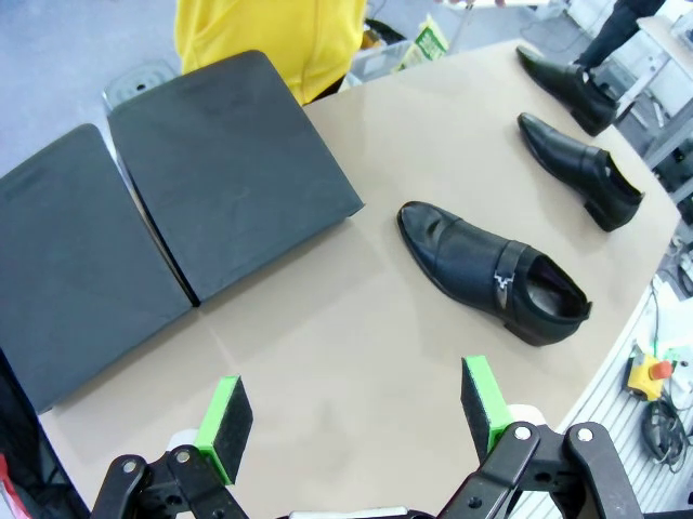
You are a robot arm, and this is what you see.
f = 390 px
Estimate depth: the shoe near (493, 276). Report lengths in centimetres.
44.1 centimetres, roughly.
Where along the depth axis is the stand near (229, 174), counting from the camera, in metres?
About 0.403 metres.
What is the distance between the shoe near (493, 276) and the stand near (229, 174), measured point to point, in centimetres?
It's about 32.0 centimetres.
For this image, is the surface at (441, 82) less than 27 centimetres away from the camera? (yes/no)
No.
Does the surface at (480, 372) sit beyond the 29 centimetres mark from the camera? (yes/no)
No.
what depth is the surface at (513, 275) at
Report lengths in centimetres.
About 42.5 centimetres from the camera.
